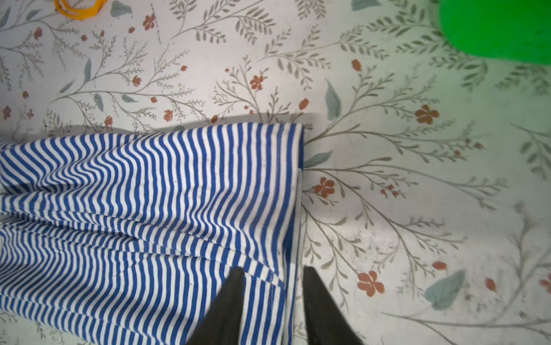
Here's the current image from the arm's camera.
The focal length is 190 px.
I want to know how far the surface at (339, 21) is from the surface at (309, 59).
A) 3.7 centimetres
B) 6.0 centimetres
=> A
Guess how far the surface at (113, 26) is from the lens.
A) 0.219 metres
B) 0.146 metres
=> A
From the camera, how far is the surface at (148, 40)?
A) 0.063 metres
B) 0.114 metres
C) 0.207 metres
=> C
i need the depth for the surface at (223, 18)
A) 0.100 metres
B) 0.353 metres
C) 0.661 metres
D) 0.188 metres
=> D
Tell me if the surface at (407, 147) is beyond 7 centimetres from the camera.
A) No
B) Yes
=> B
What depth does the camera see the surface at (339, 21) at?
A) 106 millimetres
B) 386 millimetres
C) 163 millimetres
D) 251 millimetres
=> C
